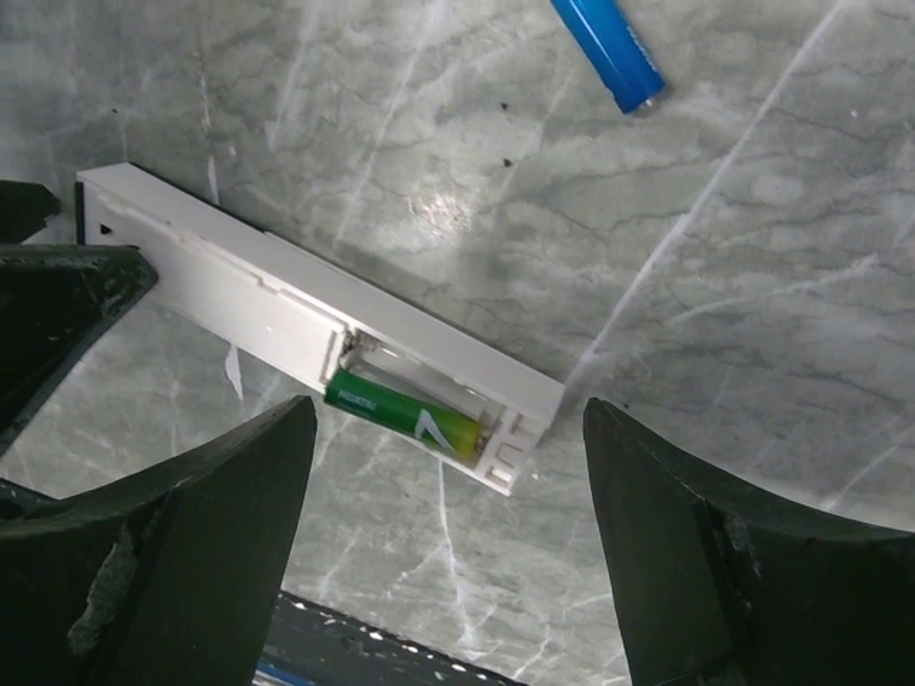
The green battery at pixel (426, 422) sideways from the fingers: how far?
Left 0.2 in.
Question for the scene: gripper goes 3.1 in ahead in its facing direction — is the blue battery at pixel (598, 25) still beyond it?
No.
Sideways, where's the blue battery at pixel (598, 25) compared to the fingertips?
Right 1.2 in.
